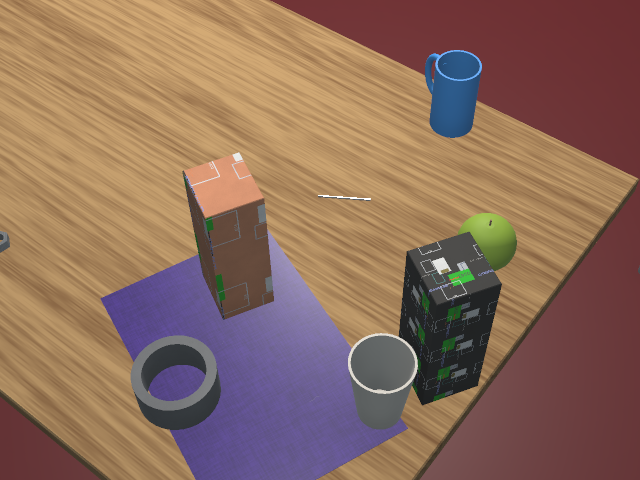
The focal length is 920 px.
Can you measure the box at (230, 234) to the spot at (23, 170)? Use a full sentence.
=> The box at (230, 234) and the spot at (23, 170) sit about 448 millimetres from each other.
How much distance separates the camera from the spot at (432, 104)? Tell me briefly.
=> The spot at (432, 104) is at a depth of 1353 millimetres.
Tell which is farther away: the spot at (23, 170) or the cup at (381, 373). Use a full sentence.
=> Comparing the cup at (381, 373) and the spot at (23, 170), the more distant object is the spot at (23, 170).
